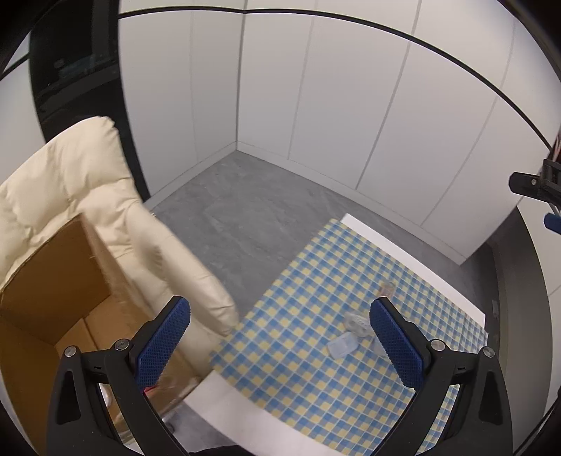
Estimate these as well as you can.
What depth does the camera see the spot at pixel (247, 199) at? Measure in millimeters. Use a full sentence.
Looking through the camera, the spot at pixel (247, 199) is about 1175 mm away.
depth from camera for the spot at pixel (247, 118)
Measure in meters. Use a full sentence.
The range from the camera to the spot at pixel (247, 118) is 1.255 m.
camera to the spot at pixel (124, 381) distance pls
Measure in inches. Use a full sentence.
The spot at pixel (124, 381) has a depth from the camera of 1.7 in.
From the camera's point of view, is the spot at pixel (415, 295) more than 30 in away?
no
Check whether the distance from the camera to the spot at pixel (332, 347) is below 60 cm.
yes
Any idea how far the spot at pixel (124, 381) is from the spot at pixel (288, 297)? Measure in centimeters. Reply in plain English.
Straight-line distance, the spot at pixel (124, 381) to the spot at pixel (288, 297): 34.9 cm.
